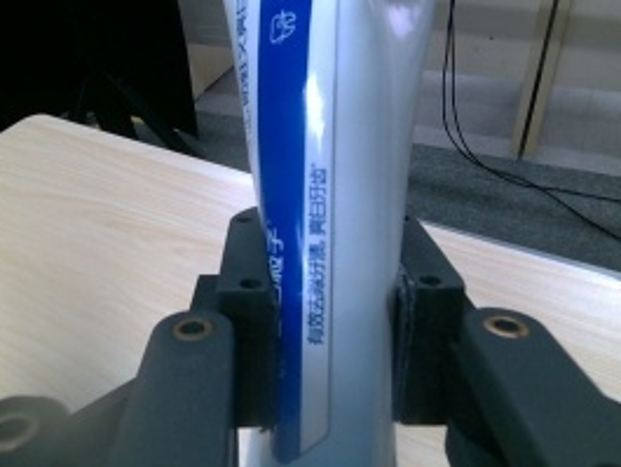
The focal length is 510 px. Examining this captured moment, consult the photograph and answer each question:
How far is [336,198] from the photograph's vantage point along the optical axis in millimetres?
78

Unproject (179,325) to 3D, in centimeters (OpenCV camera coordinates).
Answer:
(-1.9, 1.3, 7.2)

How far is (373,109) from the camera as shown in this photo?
7.7cm

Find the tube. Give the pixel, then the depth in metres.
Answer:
(340, 172), 0.077 metres

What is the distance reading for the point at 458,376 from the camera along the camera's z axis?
7.8 cm

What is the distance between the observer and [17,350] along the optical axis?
36.0cm

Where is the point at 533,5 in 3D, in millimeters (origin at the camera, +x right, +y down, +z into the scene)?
(504, -518, 1176)

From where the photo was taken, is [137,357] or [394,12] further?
[137,357]

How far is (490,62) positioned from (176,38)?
820mm

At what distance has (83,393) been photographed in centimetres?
33.2

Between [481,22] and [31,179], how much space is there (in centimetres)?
111.3

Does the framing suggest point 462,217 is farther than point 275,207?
Yes

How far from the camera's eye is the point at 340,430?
0.078 m

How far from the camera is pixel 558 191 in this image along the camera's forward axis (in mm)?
1358

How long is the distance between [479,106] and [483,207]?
0.935 feet

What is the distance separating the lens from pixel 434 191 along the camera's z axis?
1.405 metres

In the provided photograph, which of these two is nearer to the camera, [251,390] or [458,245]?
[251,390]
